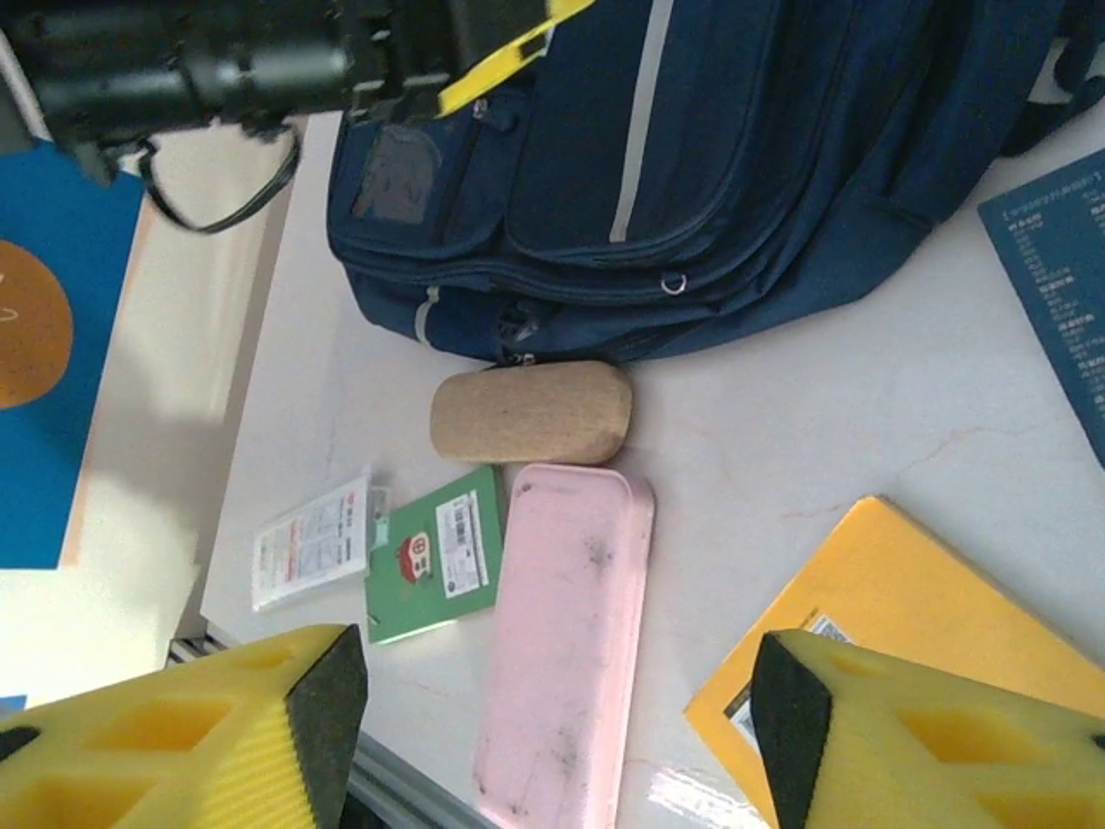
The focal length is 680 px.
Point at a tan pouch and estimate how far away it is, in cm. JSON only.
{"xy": [561, 413], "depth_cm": 39.5}
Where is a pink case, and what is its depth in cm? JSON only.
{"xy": [570, 603], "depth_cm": 36.8}
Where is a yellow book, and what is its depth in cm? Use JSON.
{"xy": [884, 588], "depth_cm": 28.0}
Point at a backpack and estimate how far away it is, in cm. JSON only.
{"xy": [708, 171], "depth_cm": 31.4}
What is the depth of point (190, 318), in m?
0.765
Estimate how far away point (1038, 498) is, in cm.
26.4
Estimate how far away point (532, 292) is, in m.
0.403
